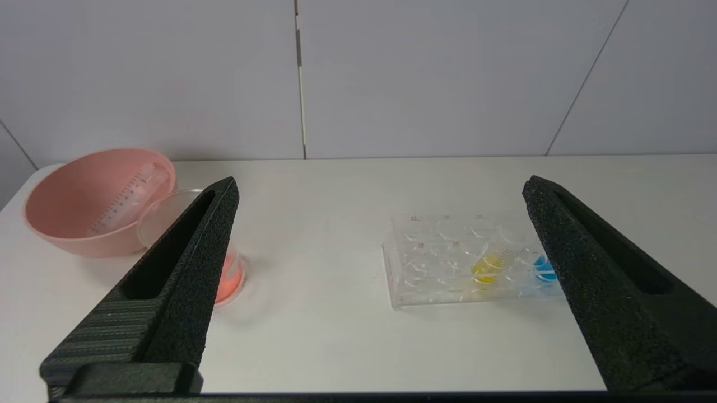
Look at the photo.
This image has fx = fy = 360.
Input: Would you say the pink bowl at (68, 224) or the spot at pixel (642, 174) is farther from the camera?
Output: spot at pixel (642, 174)
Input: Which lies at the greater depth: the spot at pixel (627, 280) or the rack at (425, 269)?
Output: rack at (425, 269)
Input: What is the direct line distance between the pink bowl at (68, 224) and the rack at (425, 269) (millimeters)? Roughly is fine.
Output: 413
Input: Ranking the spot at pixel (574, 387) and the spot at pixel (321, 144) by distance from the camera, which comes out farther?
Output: spot at pixel (321, 144)
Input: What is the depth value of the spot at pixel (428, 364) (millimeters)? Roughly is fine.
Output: 359
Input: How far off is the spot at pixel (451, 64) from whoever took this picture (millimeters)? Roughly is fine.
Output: 470
